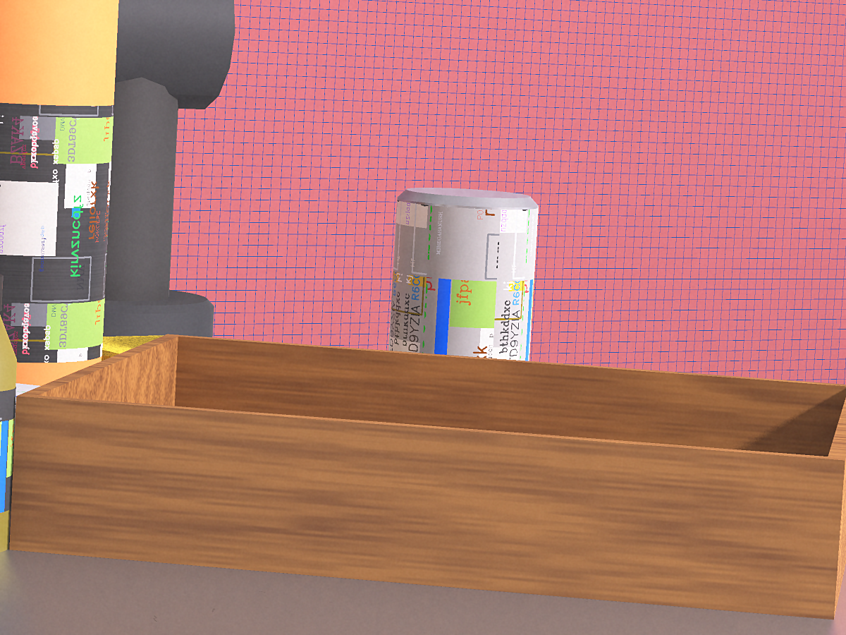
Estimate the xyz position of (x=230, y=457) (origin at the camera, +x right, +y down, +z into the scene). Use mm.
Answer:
(-71, 51, 1245)

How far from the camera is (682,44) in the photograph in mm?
4704

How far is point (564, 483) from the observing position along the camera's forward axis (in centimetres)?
122.7

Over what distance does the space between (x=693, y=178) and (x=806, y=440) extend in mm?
3310

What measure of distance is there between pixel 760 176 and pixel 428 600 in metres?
3.640

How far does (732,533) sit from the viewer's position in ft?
3.998

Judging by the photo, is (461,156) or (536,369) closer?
(536,369)

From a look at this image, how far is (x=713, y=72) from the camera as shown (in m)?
4.739

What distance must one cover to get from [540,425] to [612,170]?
3.216 metres

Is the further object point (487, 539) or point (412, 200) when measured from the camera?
point (412, 200)

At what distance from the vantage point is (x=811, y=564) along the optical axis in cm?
121.5

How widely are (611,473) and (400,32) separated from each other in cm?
326.1

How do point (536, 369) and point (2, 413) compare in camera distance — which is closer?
point (2, 413)

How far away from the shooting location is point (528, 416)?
146.6 cm

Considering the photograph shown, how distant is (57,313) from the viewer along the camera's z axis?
1.513 metres

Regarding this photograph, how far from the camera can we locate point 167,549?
1.252 meters

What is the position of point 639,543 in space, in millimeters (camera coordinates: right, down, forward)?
(78, 82, 1224)
